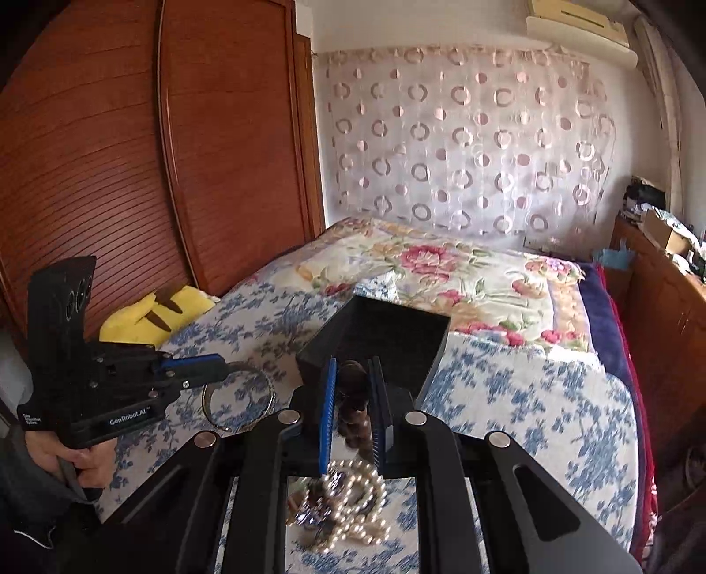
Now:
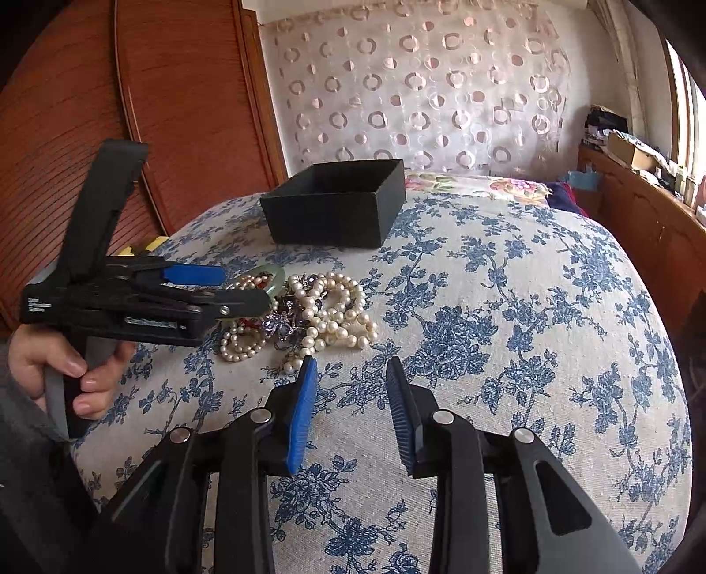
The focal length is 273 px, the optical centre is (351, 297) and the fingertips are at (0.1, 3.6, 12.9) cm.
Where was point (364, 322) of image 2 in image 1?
[381, 527]
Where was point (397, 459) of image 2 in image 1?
out of view
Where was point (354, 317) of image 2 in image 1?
[373, 521]
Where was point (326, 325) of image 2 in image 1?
[349, 526]
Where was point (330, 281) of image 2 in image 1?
[356, 475]
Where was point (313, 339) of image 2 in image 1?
[337, 536]
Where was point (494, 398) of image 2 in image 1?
out of view
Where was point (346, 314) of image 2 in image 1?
[367, 517]
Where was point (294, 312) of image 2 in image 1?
[323, 508]
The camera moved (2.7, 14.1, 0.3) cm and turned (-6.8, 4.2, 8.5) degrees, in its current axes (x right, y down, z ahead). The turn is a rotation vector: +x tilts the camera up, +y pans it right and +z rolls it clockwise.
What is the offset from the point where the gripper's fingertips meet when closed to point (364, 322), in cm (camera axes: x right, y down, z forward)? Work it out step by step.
Match in image 1: (381, 527)
Lens distortion: too large to triangulate
Depth ≈ 17.8 cm
Right of the camera = (x − centre x) × depth / focal length = (364 − 351) × 17.8 / 273 = 0.8 cm
Down from the camera = (y − centre y) × depth / focal length = (322 − 297) × 17.8 / 273 = 1.6 cm
From the fingertips = (right, down, depth) − fingertips = (0.8, 1.6, 17.8) − (0.1, 3.6, 12.9) = (0.7, -2.0, 4.9) cm
Would closing now pinch that exact spot? no
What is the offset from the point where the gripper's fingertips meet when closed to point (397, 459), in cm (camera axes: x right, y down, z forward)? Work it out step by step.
Match in image 1: out of view, so can't triangulate
Depth ≈ 11.4 cm
Right of the camera ≈ 2.2 cm
Down from the camera ≈ 7.8 cm
From the fingertips = (right, down, depth) − fingertips = (2.2, 7.8, 11.4) − (0.1, 3.6, 12.9) = (2.1, 4.2, -1.5) cm
Would closing now pinch that exact spot? no
